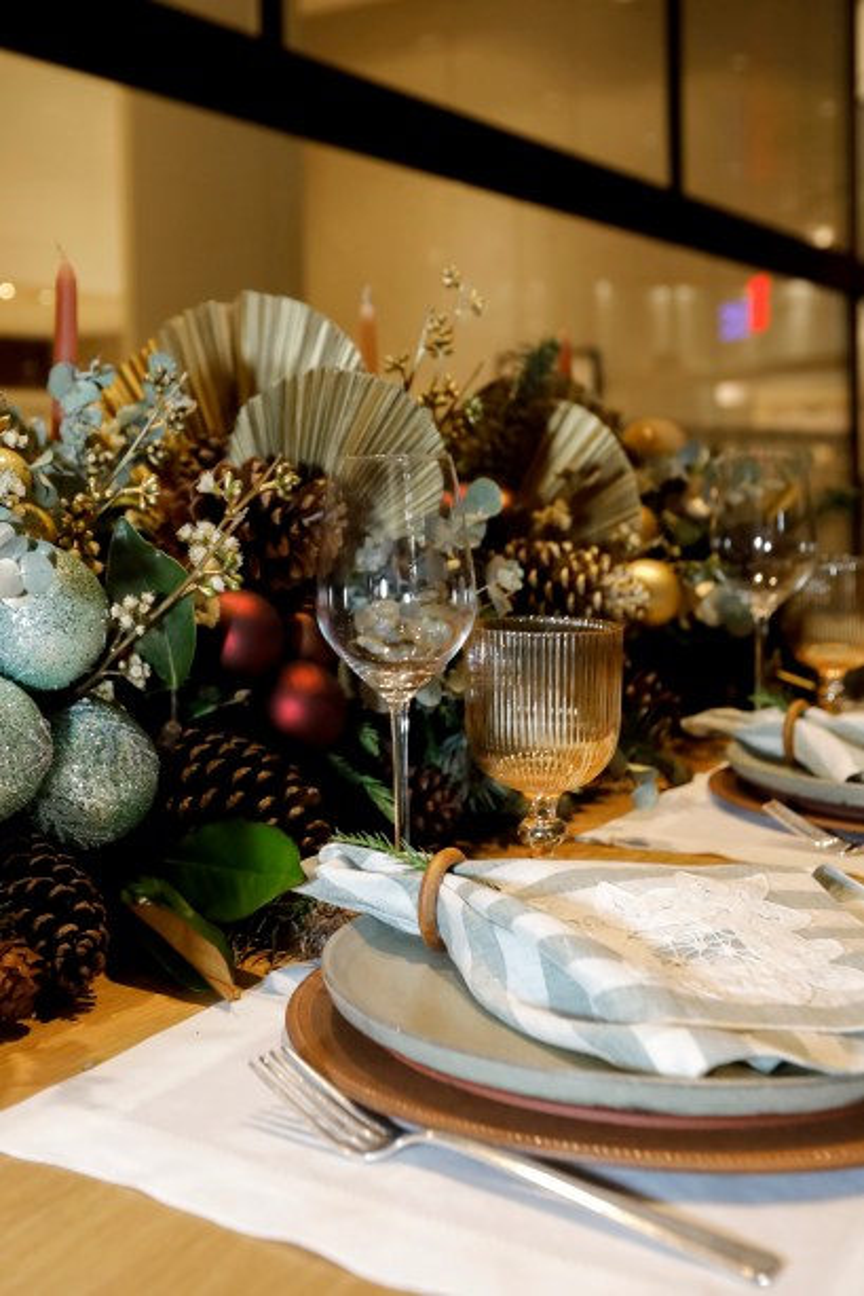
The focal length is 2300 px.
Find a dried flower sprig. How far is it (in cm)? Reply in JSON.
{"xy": [182, 582], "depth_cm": 122.8}
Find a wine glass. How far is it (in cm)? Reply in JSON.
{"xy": [393, 582], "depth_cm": 120.1}
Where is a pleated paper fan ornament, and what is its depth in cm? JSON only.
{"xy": [237, 356], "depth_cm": 148.1}
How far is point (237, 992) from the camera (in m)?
1.130
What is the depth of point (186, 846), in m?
1.201
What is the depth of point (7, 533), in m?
1.136
